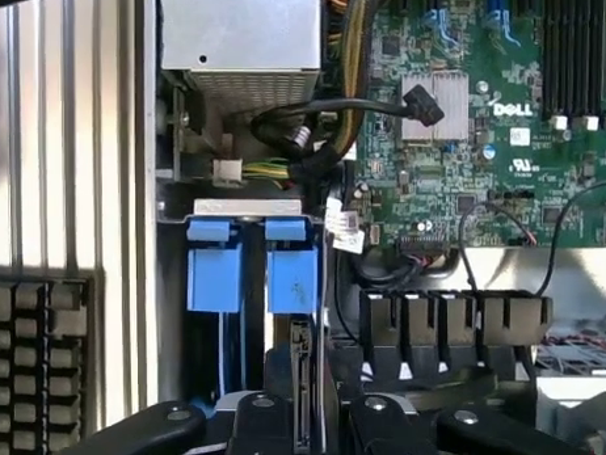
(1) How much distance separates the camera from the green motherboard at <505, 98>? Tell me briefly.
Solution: Estimated at 14.1 inches.
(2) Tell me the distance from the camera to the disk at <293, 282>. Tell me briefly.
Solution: Approximately 8.5 inches.
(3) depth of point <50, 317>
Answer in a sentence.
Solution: It's 13.4 inches away.
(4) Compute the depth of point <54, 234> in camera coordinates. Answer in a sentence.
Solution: It's 14.4 inches away.
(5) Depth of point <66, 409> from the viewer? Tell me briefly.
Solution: Looks like 13.2 inches.
